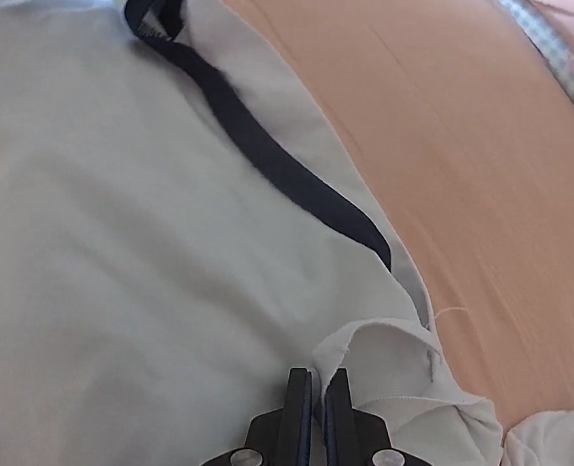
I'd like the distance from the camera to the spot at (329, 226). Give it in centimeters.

Approximately 14.6 centimeters.

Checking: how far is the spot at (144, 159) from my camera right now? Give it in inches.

Approximately 5.0 inches.

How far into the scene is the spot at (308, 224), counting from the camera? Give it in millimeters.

Approximately 144 millimeters.

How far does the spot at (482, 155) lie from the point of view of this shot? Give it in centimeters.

Approximately 28.0 centimeters.

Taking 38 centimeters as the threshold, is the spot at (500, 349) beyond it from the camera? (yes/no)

No.

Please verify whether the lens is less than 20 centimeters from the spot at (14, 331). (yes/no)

Yes.

